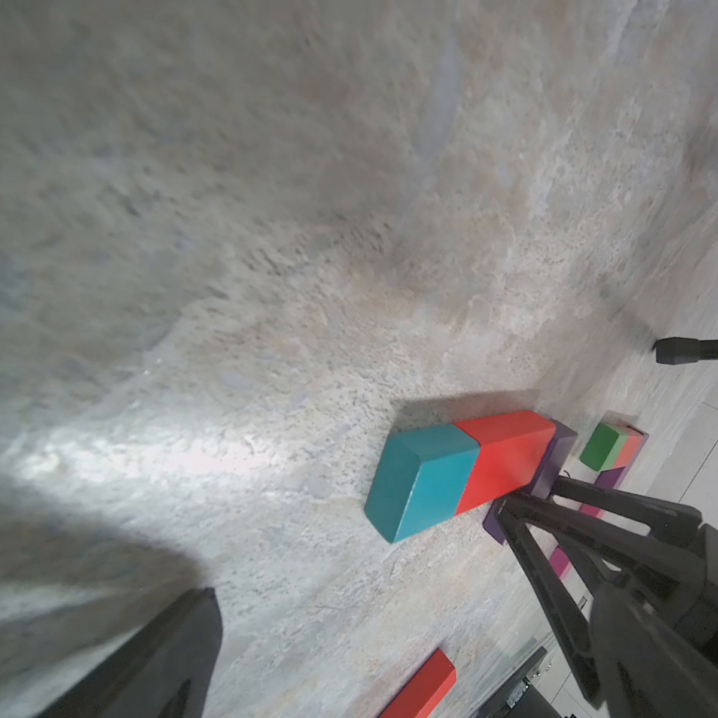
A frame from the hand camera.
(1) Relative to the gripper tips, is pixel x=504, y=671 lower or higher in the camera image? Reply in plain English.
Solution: In the camera image, pixel x=504, y=671 appears lower than the gripper tips.
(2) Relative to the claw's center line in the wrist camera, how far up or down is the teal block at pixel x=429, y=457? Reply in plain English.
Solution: A correction of 0.7 inches up.
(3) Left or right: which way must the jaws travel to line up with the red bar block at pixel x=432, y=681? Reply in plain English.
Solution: That's right.
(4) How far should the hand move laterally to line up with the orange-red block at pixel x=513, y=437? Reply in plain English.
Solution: About 1.5 inches right, I think.
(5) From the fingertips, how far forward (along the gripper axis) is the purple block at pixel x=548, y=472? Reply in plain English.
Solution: About 3.6 inches.
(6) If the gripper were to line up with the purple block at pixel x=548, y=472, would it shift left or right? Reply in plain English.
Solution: The purple block at pixel x=548, y=472? right.
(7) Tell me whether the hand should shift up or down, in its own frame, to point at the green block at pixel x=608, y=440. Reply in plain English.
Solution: Move the gripper down.
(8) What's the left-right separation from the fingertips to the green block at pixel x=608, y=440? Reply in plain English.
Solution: 5.4 inches right, approximately.
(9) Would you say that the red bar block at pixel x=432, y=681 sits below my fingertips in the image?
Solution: Yes.
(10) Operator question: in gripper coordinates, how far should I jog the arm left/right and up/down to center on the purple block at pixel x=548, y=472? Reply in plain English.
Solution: You'd move 2.7 inches right and 1.5 inches down.
